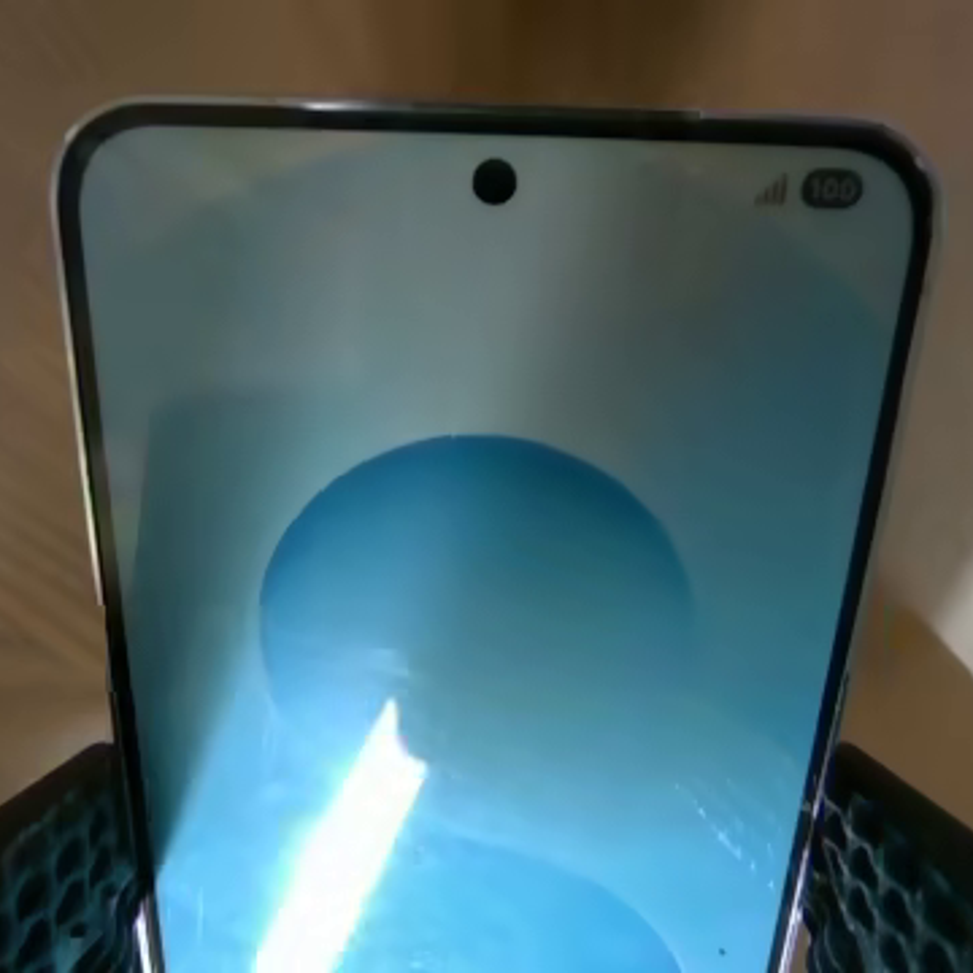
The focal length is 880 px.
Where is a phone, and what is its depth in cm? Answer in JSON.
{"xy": [490, 347], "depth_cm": 7.5}
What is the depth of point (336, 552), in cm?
8.2
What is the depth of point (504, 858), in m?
0.092
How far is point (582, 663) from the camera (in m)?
0.084
